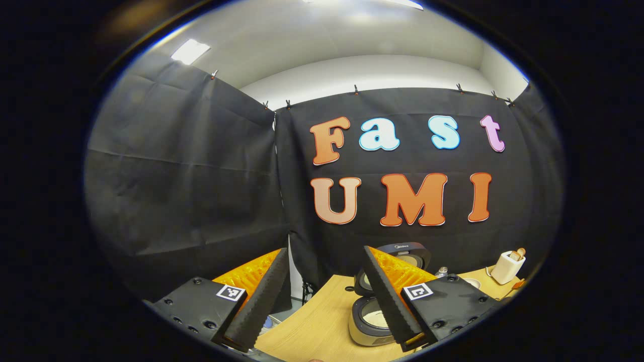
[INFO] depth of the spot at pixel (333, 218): 0.904 m
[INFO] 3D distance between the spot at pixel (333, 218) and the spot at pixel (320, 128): 0.639 m
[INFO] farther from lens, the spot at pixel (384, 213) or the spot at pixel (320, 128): the spot at pixel (320, 128)
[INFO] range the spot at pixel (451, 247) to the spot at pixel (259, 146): 1.339 m
